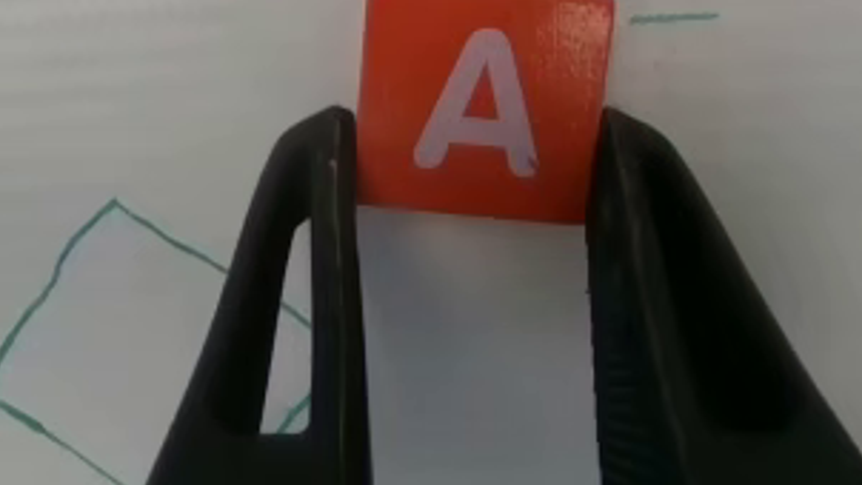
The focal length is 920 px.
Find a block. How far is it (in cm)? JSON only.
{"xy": [489, 49], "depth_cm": 10.9}
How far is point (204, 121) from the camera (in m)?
0.130
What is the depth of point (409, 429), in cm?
14.0
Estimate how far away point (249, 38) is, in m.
0.127
